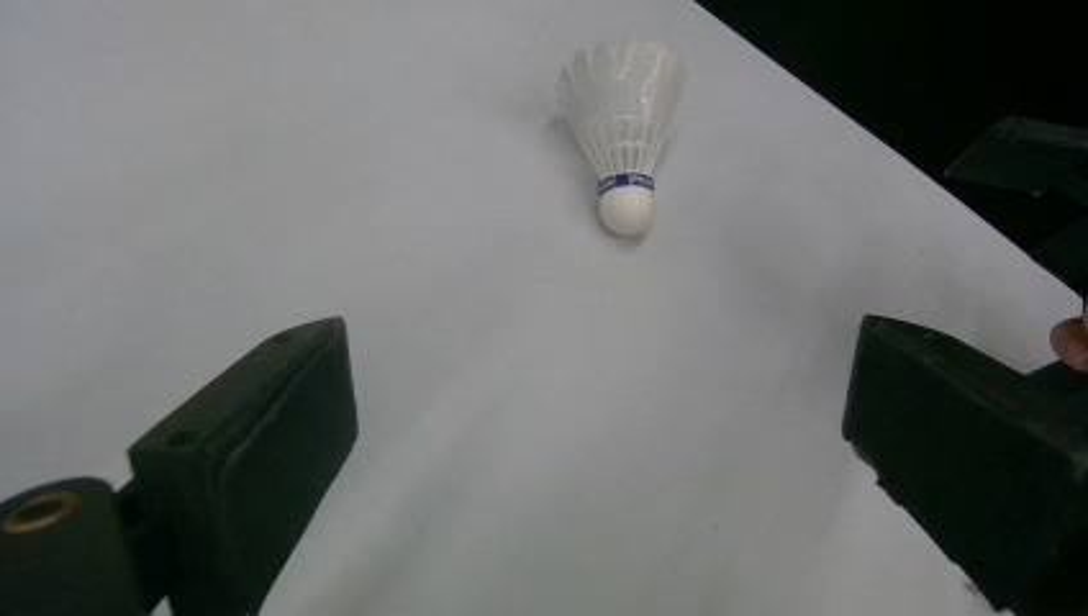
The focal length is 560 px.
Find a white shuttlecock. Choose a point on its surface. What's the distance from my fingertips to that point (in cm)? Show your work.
Where the fingertips would meet: at (592, 345), depth ≈ 11.4 cm
White shuttlecock: at (622, 80), depth ≈ 24.8 cm
Ahead = object depth - fingertip depth = 24.8 - 11.4 = 13.4 cm
Right of the fingertips ≈ 2.5 cm
Down from the fingertips ≈ -10.9 cm
Total distance = sqrt(ahead^2 + right^2 + down^2) = sqrt(13.4^2 + 2.5^2 + (-10.9)^2) = 17.5 cm
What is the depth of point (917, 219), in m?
0.35
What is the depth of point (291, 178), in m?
0.22
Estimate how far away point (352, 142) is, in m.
0.24
